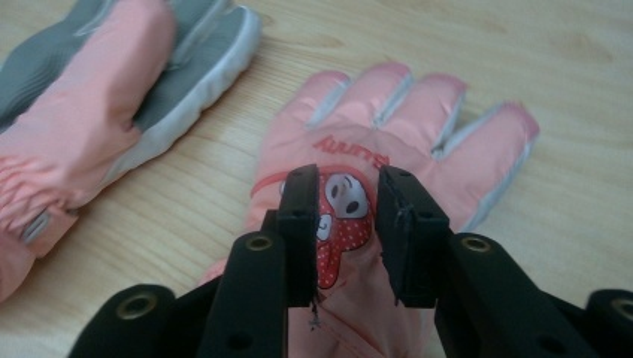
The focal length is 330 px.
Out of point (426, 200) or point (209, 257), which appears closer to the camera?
point (426, 200)

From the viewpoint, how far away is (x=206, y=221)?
0.526 feet

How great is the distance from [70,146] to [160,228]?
5.2 centimetres

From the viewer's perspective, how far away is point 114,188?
0.167m

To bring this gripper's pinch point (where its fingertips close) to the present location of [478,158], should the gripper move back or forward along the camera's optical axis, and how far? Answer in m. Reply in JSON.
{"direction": "forward", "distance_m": 0.021}

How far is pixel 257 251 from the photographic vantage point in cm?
6.8

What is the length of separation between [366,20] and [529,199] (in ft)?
0.495

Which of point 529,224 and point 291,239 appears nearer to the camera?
point 291,239

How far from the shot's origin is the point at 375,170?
11.7cm

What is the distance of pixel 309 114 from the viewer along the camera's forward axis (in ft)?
0.525

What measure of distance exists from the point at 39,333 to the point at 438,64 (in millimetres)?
249

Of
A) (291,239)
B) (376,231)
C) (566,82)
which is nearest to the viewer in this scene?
(291,239)

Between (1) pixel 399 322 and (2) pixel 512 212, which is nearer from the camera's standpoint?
(1) pixel 399 322

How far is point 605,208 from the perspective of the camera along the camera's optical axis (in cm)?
16.6

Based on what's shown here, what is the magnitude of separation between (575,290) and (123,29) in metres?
0.236

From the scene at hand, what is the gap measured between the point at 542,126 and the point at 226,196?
0.182 meters

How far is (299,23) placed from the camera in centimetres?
21.8

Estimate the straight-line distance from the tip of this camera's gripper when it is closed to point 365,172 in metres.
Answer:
0.013

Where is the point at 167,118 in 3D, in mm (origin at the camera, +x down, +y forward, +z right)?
(-30, 162, -74)

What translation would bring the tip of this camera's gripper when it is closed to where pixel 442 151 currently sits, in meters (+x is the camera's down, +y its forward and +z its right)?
(-0.018, 0.029, 0.046)

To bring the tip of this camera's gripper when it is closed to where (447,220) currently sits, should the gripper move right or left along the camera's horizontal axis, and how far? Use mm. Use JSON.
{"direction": "right", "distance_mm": 20}

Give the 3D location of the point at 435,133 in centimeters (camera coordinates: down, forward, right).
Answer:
(-2.0, 14.4, 5.3)

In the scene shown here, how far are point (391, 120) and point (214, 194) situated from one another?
95 mm

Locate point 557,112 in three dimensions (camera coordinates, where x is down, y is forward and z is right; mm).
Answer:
(-39, 190, 143)

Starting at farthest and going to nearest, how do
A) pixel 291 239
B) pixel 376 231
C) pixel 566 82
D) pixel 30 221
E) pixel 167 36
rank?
pixel 566 82, pixel 167 36, pixel 30 221, pixel 376 231, pixel 291 239

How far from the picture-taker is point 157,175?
0.170m

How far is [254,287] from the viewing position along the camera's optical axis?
0.189 feet
